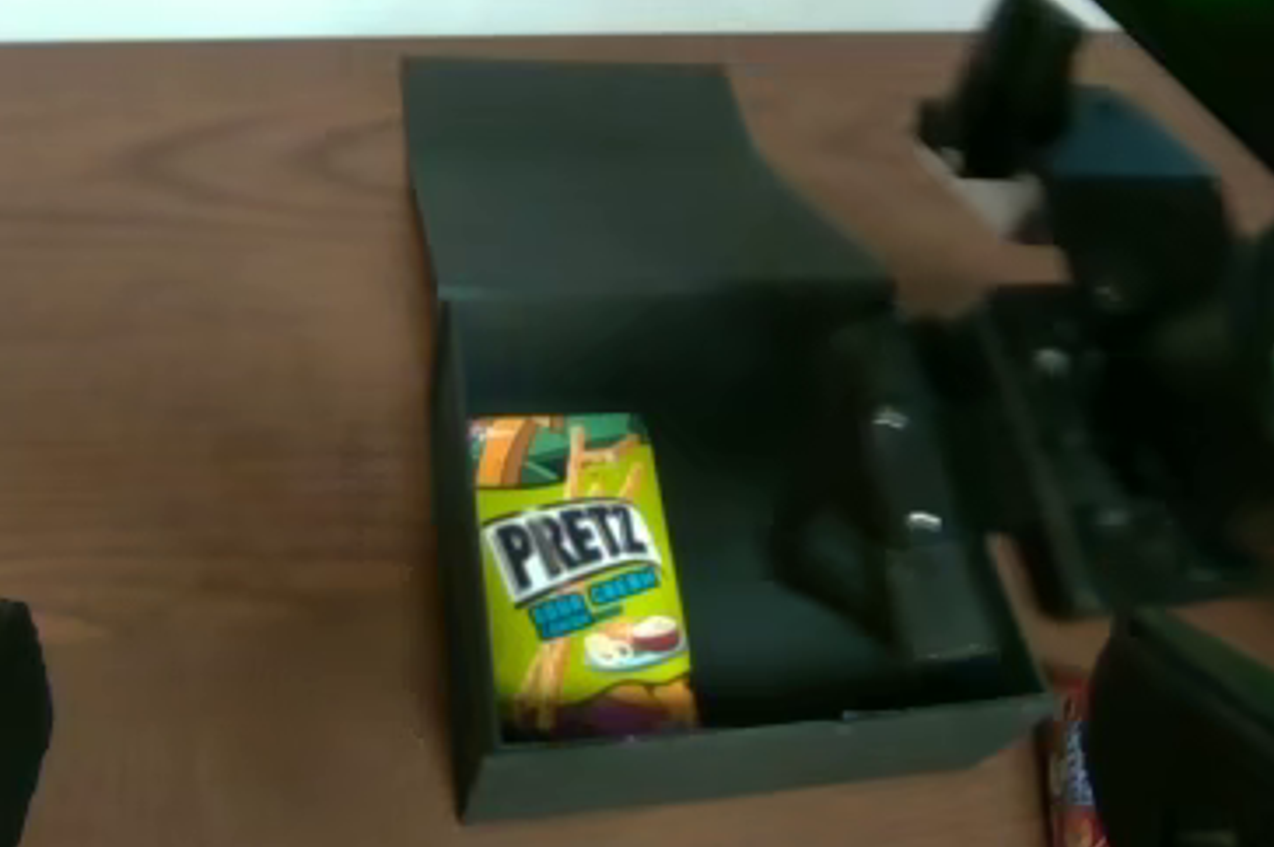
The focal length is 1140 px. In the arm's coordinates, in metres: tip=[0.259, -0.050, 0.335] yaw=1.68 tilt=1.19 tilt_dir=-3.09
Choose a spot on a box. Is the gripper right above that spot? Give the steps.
Box: pixel (656, 292)
Going straight down, the gripper lands: below the image
Gap right in the image ≈ 0.083 m
Gap up in the image ≈ 0.272 m
Image right, in the arm's axes = (cos(yaw), sin(yaw)) = (cos(1.68), sin(1.68)) = (-0.109, 0.994)
Image up, in the arm's axes = (-sin(yaw), cos(yaw)) = (-0.994, -0.109)
Move = gap right × image right + gap up × image up = 0.083 × (-0.109, 0.994) + 0.272 × (-0.994, -0.109) = (-0.279, 0.053) m
Target = tip + move = (0.259, -0.050) + (-0.279, 0.053) = (-0.020, 0.003) m
Distance to move = √((-0.279)² + 0.053²) = 0.284 m
Lined up (within 0.02 m)? 0.284 ≥ 0.02, so no
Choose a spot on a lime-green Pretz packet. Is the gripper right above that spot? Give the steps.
Lime-green Pretz packet: pixel (575, 554)
Going straight down, the gripper lands: below the image
Gap right in the image ≈ 0.056 m
Gap up in the image ≈ 0.173 m
Image right, in the arm's axes = (cos(yaw), sin(yaw)) = (cos(1.68), sin(1.68)) = (-0.109, 0.994)
Image up, in the arm's axes = (-sin(yaw), cos(yaw)) = (-0.994, -0.109)
Move = gap right × image right + gap up × image up = 0.056 × (-0.109, 0.994) + 0.173 × (-0.994, -0.109) = (-0.178, 0.037) m
Target = tip + move = (0.259, -0.050) + (-0.178, 0.037) = (0.081, -0.013) m
Distance to move = √((-0.178)² + 0.037²) = 0.182 m
Lined up (within 0.02 m)? 0.182 ≥ 0.02, so no
